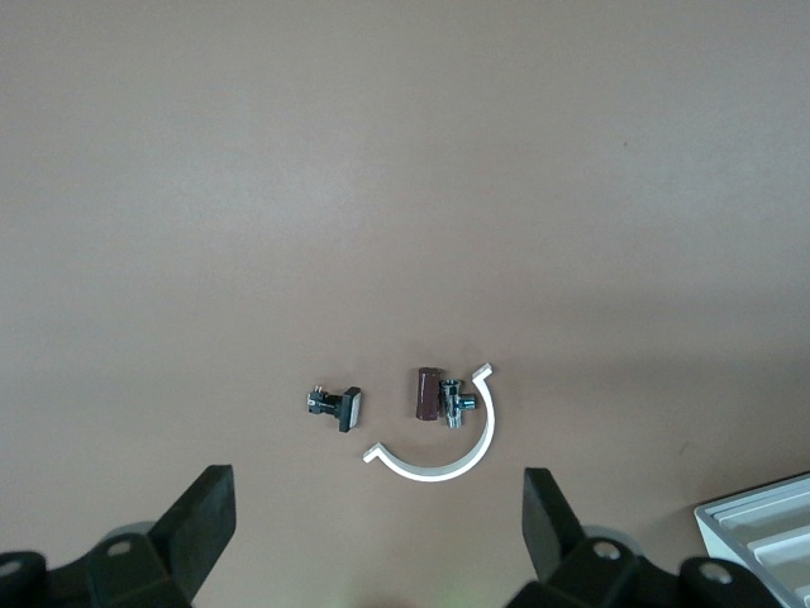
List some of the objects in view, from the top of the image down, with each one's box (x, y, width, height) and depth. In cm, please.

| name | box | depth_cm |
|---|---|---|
| white curved plastic part | [363, 364, 132, 119] | 62.1 |
| dark brown cylinder | [416, 367, 27, 54] | 60.0 |
| white plastic tray | [695, 474, 115, 134] | 58.3 |

